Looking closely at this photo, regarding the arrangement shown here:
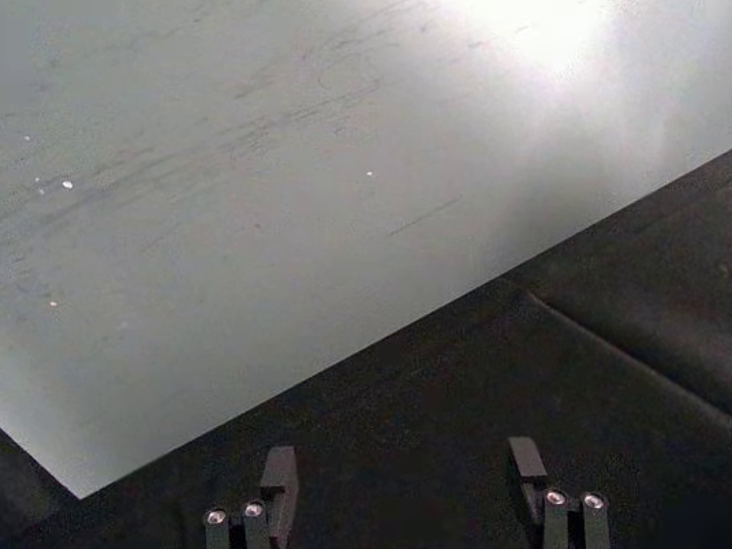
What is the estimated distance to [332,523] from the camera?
303 millimetres

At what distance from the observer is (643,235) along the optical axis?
1.354 ft

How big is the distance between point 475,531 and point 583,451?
7.0cm

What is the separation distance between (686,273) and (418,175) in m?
0.405

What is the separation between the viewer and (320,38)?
618mm

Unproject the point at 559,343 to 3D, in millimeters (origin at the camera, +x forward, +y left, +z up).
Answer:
(351, -126, -45)

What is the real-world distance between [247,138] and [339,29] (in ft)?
0.552

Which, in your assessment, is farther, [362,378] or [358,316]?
[358,316]

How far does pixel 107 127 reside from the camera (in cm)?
58.6

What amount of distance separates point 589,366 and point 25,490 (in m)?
0.593

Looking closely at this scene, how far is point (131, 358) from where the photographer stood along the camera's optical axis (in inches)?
26.89

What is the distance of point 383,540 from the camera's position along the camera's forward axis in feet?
0.926

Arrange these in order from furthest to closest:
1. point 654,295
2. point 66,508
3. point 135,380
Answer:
point 135,380 > point 66,508 > point 654,295

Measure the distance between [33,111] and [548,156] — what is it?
64.8cm

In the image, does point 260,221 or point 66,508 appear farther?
point 260,221

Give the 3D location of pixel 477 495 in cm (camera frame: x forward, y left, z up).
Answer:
(28.4, -5.8, -11.5)

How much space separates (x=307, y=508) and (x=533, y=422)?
139 mm

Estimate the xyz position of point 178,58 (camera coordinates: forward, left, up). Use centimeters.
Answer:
(58.3, 20.6, 23.8)

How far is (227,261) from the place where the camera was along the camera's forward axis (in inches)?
26.61

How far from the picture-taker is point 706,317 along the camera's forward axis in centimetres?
32.6

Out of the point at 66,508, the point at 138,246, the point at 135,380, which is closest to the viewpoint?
the point at 66,508

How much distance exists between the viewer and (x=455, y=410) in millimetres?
337

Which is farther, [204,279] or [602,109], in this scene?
[602,109]
